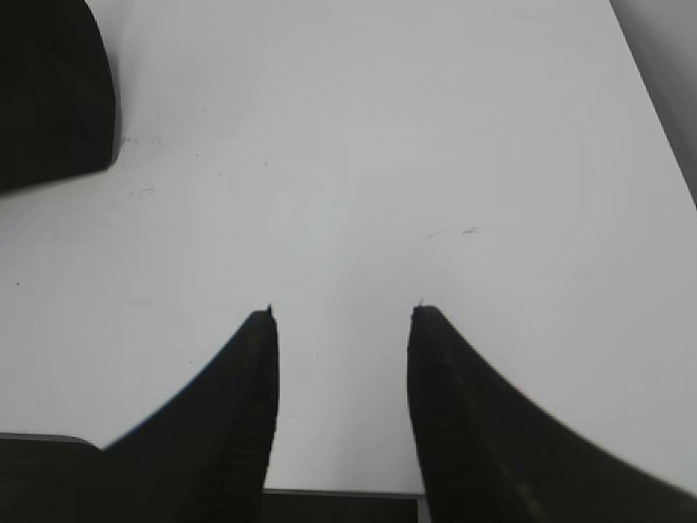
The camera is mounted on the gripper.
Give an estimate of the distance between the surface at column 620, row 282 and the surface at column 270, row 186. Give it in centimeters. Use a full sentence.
distance from the surface at column 620, row 282 to the surface at column 270, row 186 is roughly 24 centimetres
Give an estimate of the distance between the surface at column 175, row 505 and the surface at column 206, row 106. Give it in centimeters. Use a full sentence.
distance from the surface at column 175, row 505 to the surface at column 206, row 106 is roughly 40 centimetres
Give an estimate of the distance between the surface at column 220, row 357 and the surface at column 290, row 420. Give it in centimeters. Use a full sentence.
distance from the surface at column 220, row 357 to the surface at column 290, row 420 is roughly 22 centimetres
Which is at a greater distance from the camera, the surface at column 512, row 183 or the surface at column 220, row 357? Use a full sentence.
Out of the surface at column 512, row 183 and the surface at column 220, row 357, the one further from the camera is the surface at column 512, row 183.
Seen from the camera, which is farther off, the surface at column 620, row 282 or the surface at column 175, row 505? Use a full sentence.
Between the surface at column 620, row 282 and the surface at column 175, row 505, the object deeper in the scene is the surface at column 620, row 282.
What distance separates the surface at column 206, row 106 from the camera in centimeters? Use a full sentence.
The camera sees the surface at column 206, row 106 at a depth of 42 centimetres.
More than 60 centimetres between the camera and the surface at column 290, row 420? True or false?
false
